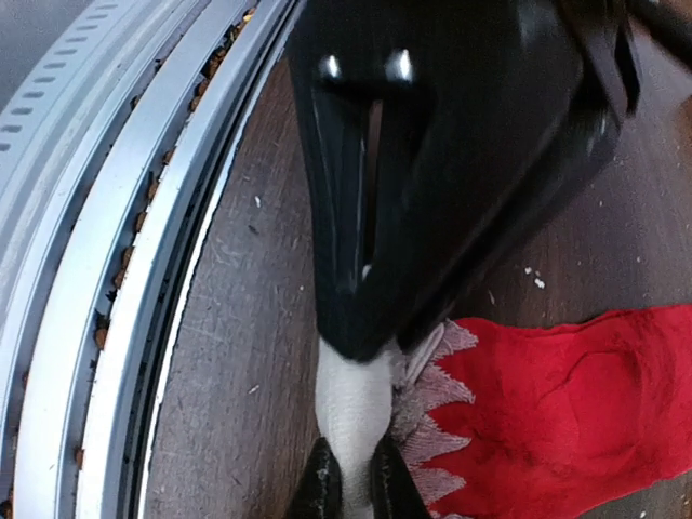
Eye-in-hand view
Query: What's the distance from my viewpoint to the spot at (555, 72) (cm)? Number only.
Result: 4.1
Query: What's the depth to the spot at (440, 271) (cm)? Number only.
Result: 6.4
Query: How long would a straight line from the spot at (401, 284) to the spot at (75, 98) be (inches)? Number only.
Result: 6.8
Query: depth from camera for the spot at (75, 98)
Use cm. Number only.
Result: 12.8
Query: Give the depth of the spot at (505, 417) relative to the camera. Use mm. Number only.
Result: 100
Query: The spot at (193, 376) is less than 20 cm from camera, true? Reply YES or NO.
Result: YES
